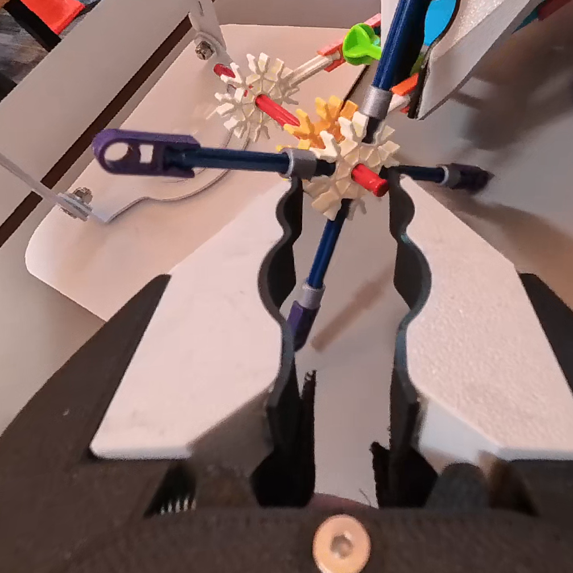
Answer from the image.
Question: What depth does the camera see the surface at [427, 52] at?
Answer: 14.5cm

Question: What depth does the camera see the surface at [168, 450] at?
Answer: 6.9cm

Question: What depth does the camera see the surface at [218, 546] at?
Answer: 5.5cm

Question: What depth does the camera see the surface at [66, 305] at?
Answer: 28.5cm

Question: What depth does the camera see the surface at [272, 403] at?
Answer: 7.4cm

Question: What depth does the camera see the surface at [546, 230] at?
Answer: 17.4cm

